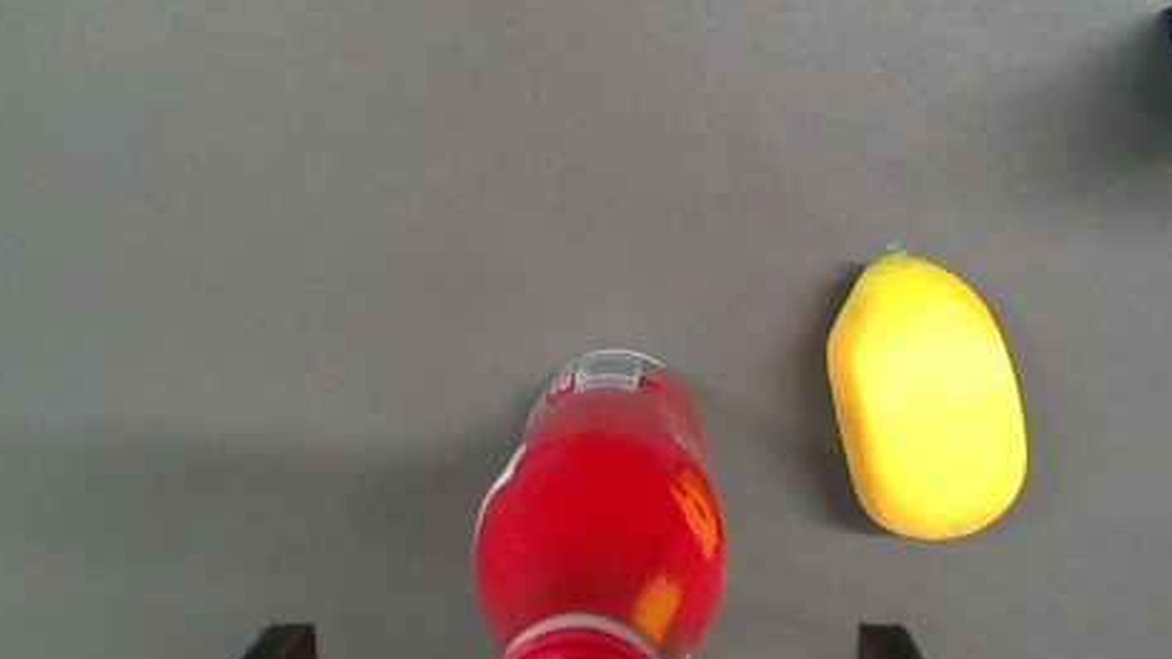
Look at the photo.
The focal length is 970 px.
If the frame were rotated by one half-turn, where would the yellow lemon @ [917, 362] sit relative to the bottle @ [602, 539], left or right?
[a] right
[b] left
b
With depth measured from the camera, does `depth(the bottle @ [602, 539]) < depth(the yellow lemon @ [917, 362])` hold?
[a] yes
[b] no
a
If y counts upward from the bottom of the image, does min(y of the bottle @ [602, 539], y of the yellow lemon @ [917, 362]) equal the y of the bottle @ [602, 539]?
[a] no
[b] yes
b
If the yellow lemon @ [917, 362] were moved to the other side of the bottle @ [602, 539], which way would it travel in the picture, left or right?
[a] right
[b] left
b
